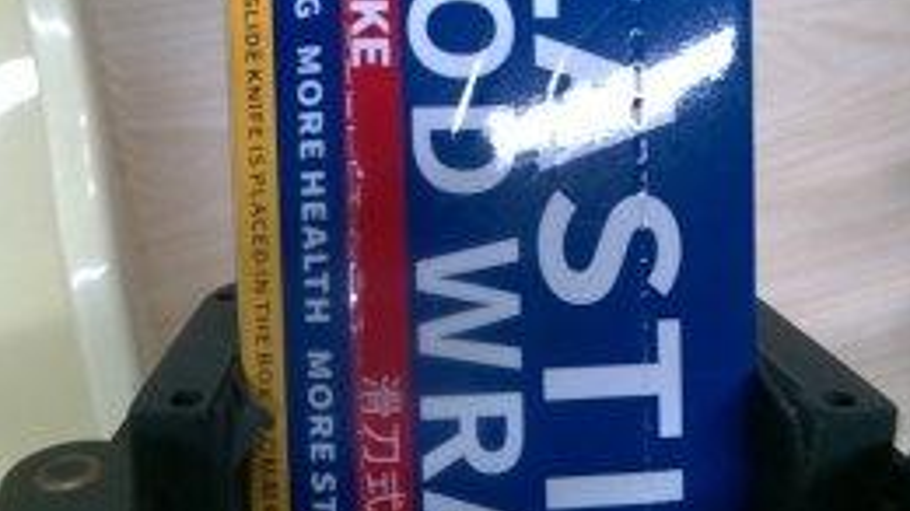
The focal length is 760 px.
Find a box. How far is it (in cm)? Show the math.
Position in the image: (488, 15)
Edges: (238, 285), (749, 277)
Size in the image = sqrt((749 - 238)^2 + (285 - 277)^2) = 511 px
True size ≈ 5.4 cm
Distance from the camera = focal length * true size / size in the image = 760 * 5.4 / 511 = 8.0 cm
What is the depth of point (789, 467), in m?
0.075
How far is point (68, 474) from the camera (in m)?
0.067
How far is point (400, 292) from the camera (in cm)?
7.7
